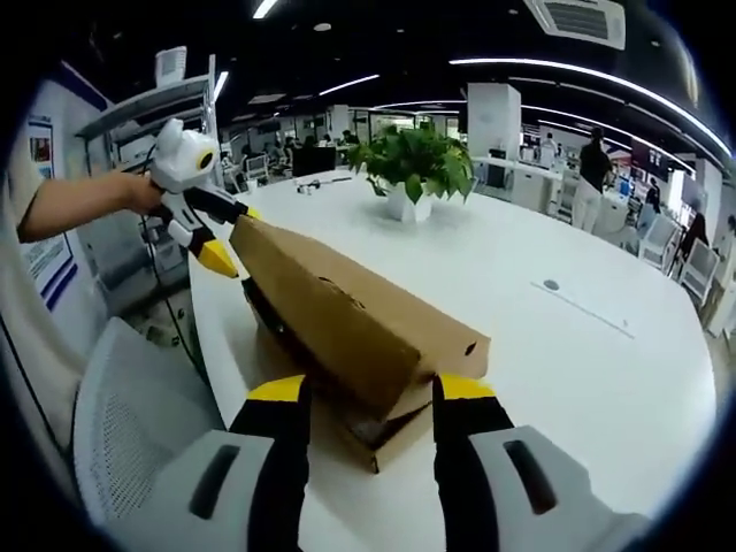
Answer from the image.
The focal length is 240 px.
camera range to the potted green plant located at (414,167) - 2 ft
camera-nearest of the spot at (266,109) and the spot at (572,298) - the spot at (572,298)
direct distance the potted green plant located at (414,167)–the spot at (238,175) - 17 ft
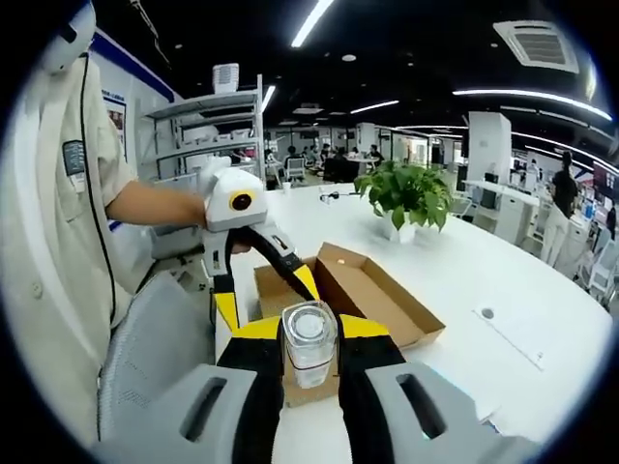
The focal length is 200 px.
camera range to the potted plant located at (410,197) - 2 ft
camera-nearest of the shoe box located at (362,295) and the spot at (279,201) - the shoe box located at (362,295)
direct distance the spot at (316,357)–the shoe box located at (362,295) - 1 ft
